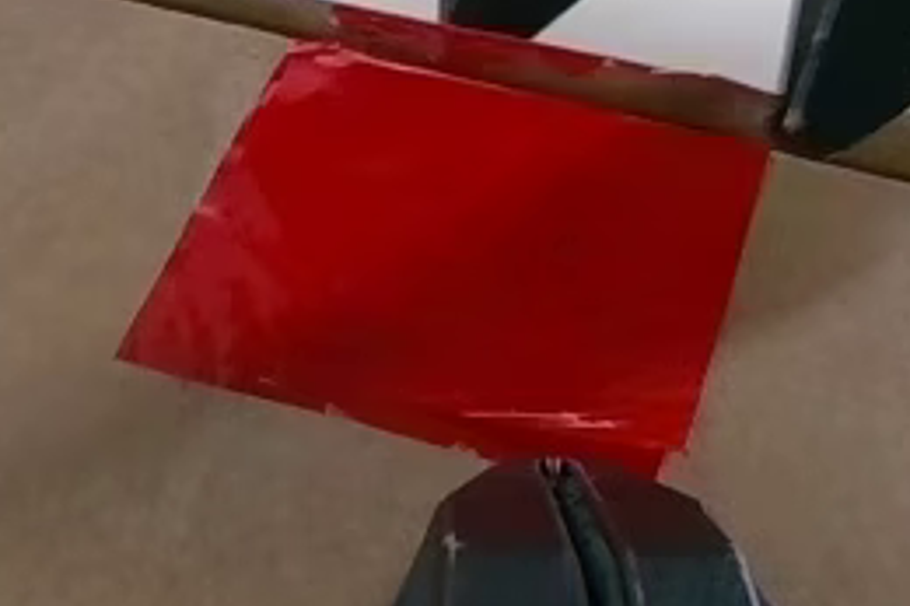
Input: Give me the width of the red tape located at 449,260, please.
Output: 46mm
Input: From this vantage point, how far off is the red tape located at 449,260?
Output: 118mm
